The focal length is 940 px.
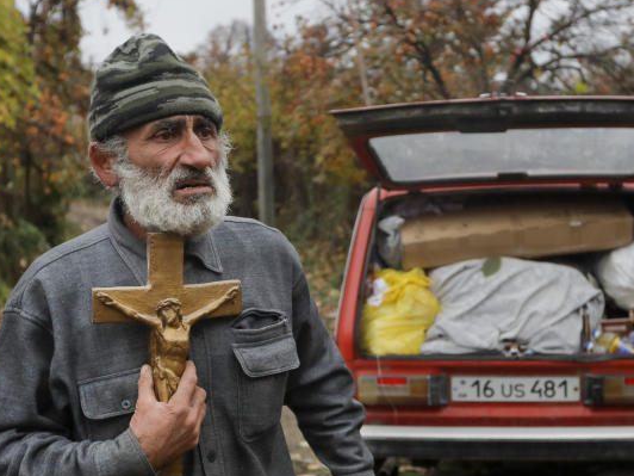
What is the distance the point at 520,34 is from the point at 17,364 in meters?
10.2

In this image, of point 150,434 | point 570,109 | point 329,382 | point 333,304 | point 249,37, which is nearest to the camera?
point 150,434

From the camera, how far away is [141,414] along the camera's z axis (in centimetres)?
165

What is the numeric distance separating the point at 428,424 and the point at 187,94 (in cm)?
274

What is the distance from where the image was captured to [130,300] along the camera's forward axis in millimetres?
1712

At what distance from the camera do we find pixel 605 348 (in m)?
4.41

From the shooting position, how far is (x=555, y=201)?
4866 mm

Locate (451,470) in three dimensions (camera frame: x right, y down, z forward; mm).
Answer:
(826, 1435, 5719)

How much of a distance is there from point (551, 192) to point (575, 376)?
1110 millimetres

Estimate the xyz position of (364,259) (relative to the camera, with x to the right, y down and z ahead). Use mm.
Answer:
(229, 104, 4559)

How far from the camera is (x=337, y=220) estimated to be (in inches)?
730

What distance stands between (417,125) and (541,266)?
997 millimetres

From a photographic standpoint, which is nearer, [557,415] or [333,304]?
[557,415]

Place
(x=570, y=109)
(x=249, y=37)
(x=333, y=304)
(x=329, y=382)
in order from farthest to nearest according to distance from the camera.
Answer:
(x=249, y=37) → (x=333, y=304) → (x=570, y=109) → (x=329, y=382)

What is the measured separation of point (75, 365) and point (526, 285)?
3156 millimetres

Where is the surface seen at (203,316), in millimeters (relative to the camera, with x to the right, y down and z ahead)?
(-209, 146, 1758)

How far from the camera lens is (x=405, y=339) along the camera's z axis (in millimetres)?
4469

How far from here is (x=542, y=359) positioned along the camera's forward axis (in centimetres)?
410

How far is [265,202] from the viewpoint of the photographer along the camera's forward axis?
617 inches

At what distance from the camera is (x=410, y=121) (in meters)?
4.23

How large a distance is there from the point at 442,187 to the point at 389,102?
6.97 m

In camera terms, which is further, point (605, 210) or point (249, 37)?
point (249, 37)

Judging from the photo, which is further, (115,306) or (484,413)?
(484,413)
